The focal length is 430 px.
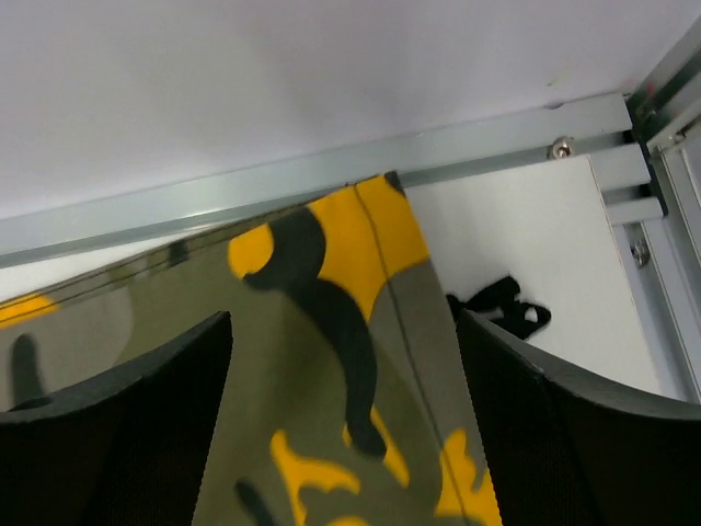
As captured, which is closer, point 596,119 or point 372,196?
point 372,196

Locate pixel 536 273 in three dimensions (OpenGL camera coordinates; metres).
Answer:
(0.084, -0.004, -0.191)

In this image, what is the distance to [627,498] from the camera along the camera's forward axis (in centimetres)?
6.3

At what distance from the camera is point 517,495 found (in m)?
0.10

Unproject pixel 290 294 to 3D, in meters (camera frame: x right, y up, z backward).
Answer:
(-0.026, -0.014, -0.195)

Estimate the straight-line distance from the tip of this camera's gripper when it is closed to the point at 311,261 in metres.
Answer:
0.05

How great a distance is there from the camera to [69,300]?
0.21m

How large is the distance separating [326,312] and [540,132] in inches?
5.75

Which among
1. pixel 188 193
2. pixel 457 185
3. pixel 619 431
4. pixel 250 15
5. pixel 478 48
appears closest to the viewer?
pixel 619 431

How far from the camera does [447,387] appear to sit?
0.586 ft

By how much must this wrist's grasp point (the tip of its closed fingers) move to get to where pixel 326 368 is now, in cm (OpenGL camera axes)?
(-0.7, -2.5, -3.8)

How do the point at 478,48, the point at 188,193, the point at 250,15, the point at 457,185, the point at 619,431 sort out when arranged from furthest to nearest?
1. the point at 188,193
2. the point at 457,185
3. the point at 478,48
4. the point at 250,15
5. the point at 619,431

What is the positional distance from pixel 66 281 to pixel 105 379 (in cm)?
15.8

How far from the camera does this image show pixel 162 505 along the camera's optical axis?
96 millimetres

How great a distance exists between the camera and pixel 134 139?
196 millimetres

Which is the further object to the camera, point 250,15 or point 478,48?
point 478,48

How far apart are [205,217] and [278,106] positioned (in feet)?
0.26

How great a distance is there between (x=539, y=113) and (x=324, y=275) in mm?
144

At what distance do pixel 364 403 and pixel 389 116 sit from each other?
0.447 ft

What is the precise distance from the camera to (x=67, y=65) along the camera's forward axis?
0.15 meters

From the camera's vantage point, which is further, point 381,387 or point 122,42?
point 381,387

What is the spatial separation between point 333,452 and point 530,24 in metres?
0.19

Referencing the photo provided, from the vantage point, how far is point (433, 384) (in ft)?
0.59

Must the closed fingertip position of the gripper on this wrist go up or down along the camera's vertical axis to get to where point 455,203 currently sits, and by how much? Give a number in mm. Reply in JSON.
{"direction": "up", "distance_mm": 49}

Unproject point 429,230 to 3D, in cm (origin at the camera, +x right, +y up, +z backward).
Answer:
(3.8, 1.6, -20.1)

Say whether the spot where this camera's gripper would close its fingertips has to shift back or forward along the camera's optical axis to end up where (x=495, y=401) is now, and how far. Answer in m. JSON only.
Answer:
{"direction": "back", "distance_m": 0.034}

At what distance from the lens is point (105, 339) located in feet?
0.68
